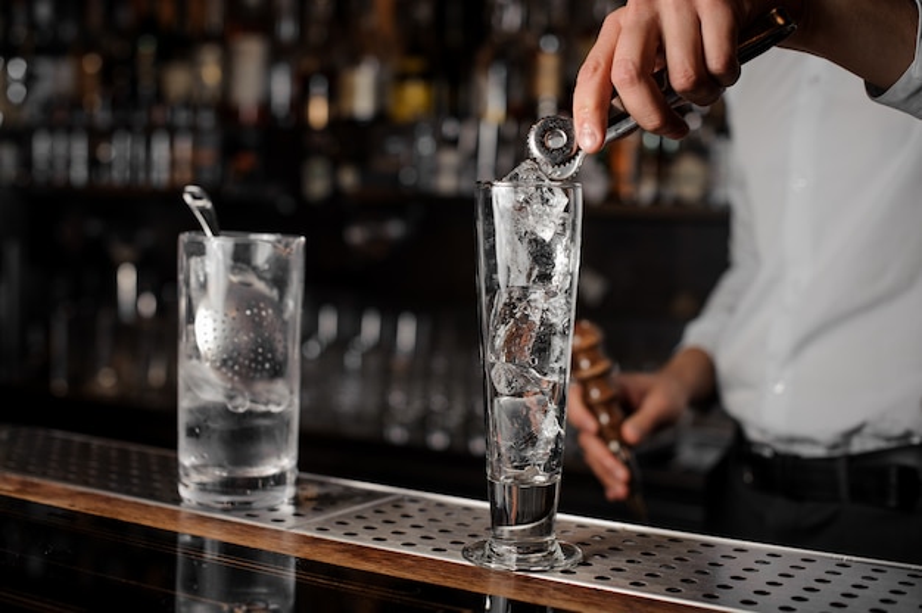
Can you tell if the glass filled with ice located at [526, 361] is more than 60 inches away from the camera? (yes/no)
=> no
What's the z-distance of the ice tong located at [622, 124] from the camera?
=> 102.7 centimeters
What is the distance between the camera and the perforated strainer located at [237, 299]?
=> 111.3 centimeters
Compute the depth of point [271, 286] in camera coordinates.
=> 112.1 centimeters
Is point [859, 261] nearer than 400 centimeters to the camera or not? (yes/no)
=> yes
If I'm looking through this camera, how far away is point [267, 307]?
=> 112.0 centimeters
